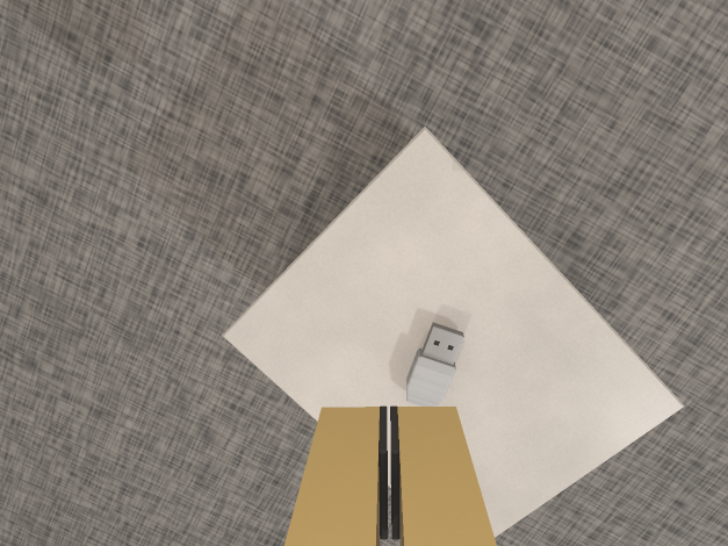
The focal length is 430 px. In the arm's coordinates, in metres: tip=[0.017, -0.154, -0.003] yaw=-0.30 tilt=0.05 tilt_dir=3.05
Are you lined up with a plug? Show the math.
Plug: pixel (433, 366)
Going straight down, the gripper lands at: (396, 340)
Offset right in the image ≈ 0.014 m
Offset up in the image ≈ -0.007 m
Image right, in the arm's axes = (cos(yaw), sin(yaw)) = (cos(-0.30), sin(-0.30)) = (0.955, -0.296)
Image up, in the arm's axes = (-sin(yaw), cos(yaw)) = (0.296, 0.955)
Move = offset right × image right + offset up × image up = 0.014 × (0.955, -0.296) + (-0.007) × (0.296, 0.955) = (0.011, -0.011) m
Target = tip + move = (0.017, -0.154) + (0.011, -0.011) = (0.028, -0.165) m
Length of the move = √(0.011² + (-0.011)²) = 0.016 m
Lined up (within 0.02 m)? 0.016 < 0.02, so yes
